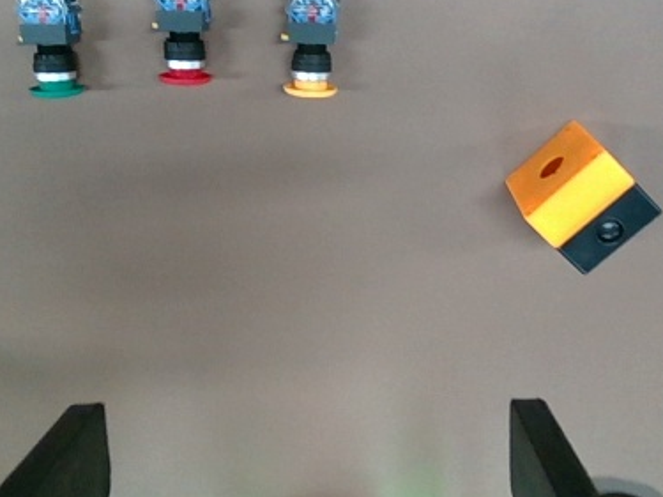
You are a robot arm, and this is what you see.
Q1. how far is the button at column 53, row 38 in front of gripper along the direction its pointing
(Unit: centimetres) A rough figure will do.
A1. 33 centimeters

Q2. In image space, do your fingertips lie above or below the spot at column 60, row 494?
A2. above

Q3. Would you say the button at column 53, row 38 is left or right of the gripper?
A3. left

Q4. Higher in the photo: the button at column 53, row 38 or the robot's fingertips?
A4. the button at column 53, row 38

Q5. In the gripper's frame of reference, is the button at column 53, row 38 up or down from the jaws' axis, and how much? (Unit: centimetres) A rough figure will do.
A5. up 11 centimeters

